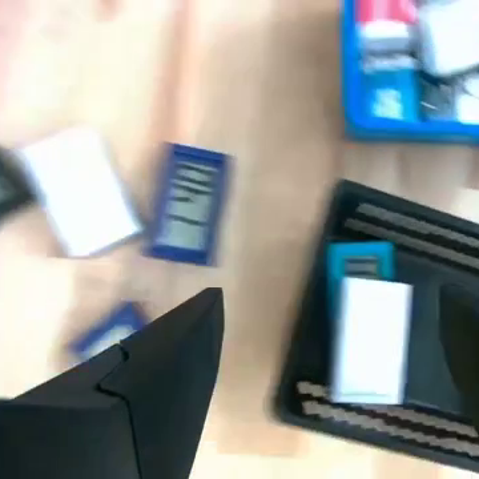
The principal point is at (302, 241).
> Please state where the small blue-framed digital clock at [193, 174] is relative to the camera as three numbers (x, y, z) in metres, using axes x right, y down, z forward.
[-0.057, -0.034, 0.234]
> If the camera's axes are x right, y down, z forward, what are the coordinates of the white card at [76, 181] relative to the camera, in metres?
[-0.114, -0.029, 0.220]
